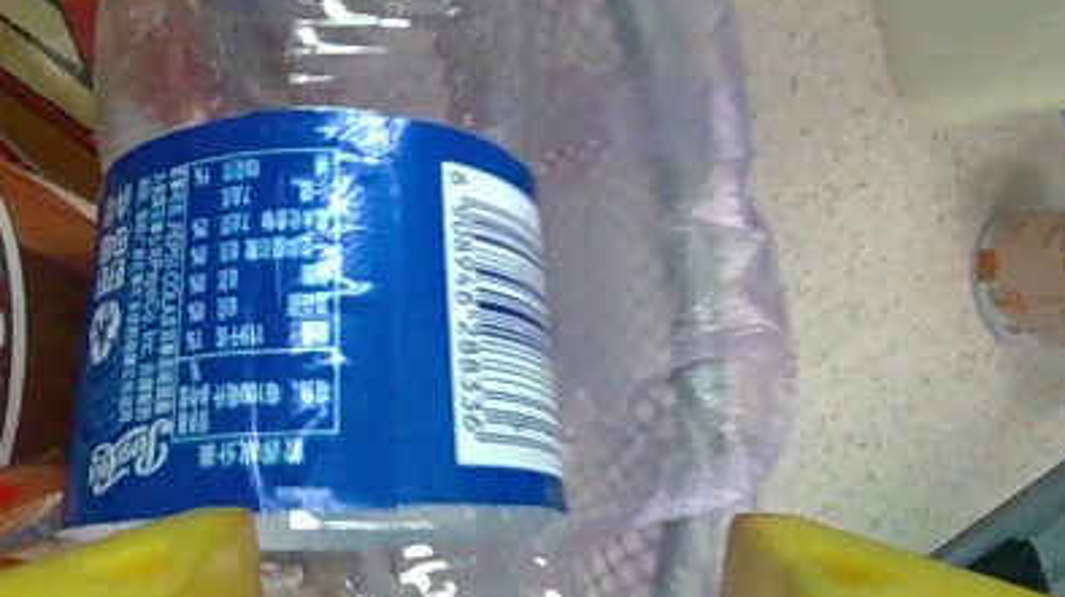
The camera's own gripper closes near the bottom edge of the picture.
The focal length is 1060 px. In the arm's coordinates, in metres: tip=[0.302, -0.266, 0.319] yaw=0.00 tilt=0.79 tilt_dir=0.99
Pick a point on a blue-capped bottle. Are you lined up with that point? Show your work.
Blue-capped bottle: at (317, 325)
Going straight down, the gripper lands at: (429, 546)
Gap right in the image: about -0.011 m
Gap up in the image: about 0.022 m
Image right, in the arm's axes = (cos(yaw), sin(yaw)) = (cos(0.00), sin(0.00)) = (1.000, 0.000)
Image up, in the arm's axes = (-sin(yaw), cos(yaw)) = (0.000, 1.000)
Move = gap right * image right + gap up * image up = -0.011 * (1.000, 0.000) + 0.022 * (0.000, 1.000) = (-0.011, 0.022) m
Goal = tip + move = (0.302, -0.266) + (-0.011, 0.022) = (0.291, -0.244) m
Length of the move = sqrt((-0.011)^2 + 0.022^2) = 0.025 m
Lined up (within 0.02 m)? 0.025 >= 0.02, so no
